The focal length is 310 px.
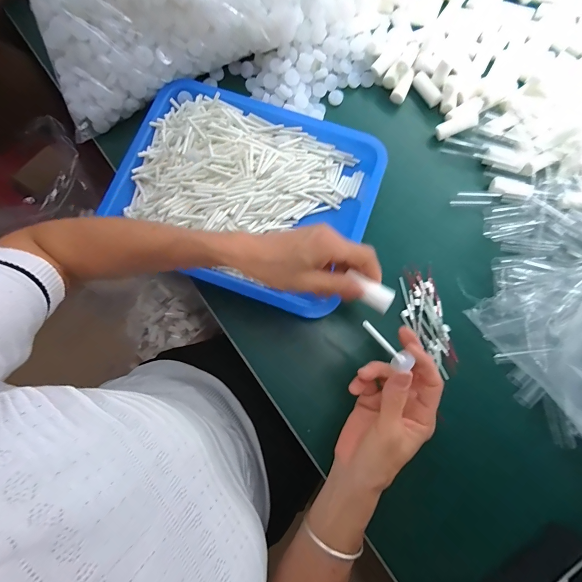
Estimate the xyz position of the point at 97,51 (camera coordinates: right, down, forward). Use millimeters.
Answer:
(-240, -296, 381)

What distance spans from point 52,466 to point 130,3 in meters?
0.487

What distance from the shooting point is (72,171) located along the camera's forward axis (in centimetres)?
70.9

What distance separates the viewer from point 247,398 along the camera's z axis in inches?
19.74

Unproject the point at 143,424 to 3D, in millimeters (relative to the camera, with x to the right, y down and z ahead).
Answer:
(-126, 114, 262)

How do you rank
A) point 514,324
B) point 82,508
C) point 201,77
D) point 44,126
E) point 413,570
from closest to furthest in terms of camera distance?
1. point 82,508
2. point 514,324
3. point 413,570
4. point 201,77
5. point 44,126

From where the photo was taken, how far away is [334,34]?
1.414 ft

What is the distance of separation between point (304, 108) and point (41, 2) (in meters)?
0.331

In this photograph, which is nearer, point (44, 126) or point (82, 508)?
point (82, 508)

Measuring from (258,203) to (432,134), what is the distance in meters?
0.282

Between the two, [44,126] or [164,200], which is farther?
[44,126]

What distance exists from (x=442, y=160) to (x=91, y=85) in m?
0.494

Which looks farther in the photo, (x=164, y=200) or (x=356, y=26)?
(x=356, y=26)

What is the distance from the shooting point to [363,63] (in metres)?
0.454

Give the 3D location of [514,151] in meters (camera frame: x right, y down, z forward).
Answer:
(0.304, -0.190, 0.416)

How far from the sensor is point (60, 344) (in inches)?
21.90

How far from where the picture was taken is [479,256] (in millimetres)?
436

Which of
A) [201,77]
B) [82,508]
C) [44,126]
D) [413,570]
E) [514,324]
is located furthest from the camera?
[44,126]

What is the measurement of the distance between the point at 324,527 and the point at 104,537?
7.81 inches

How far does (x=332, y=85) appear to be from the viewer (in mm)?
454

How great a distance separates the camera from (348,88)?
1.522 ft

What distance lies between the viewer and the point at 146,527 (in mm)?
213

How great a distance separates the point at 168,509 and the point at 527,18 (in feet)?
2.526
